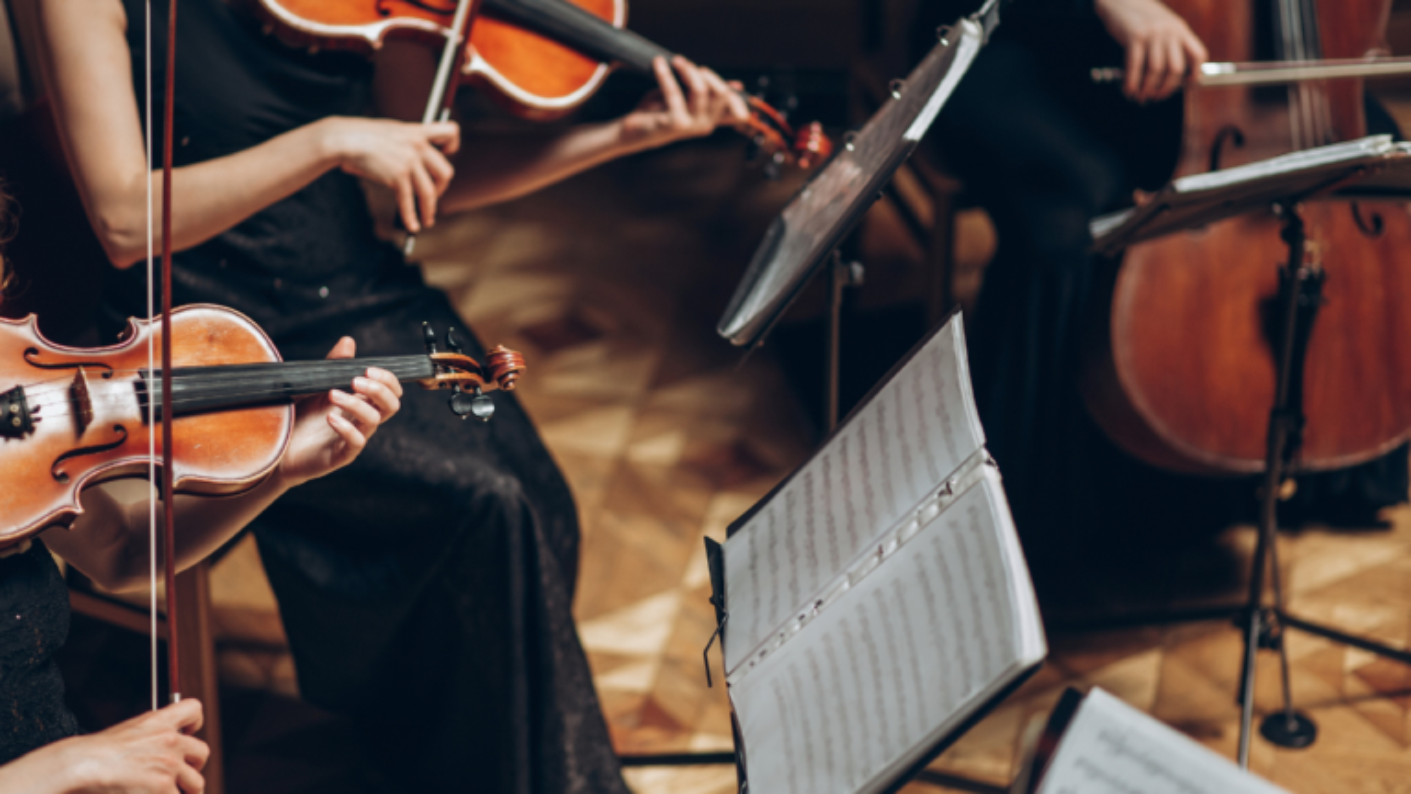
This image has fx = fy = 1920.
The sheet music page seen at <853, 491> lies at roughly 66.2 in from the camera.
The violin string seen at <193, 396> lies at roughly 67.8 in from the camera.
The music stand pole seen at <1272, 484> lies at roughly 88.6 in from the camera.
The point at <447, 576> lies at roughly 82.7 in from the camera.
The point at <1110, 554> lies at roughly 106.5 in from the camera.
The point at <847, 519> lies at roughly 65.6 in from the camera.
